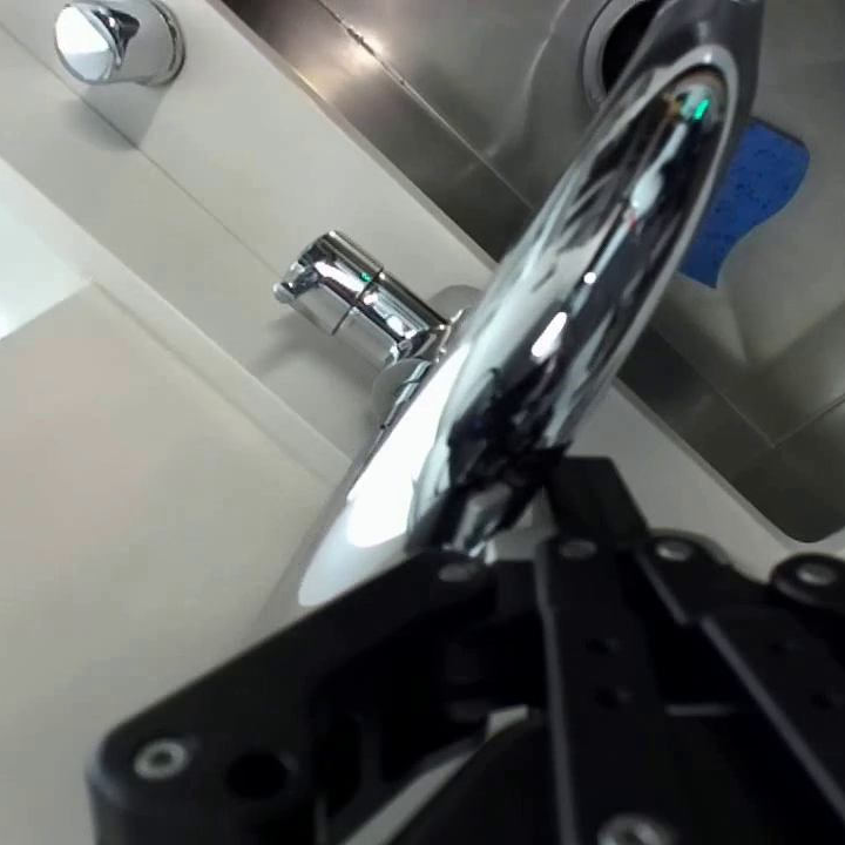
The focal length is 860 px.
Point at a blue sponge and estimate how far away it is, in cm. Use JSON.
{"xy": [768, 168], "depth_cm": 59.5}
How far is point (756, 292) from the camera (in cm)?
64.9
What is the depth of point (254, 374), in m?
0.472
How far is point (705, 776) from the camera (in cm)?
8.5
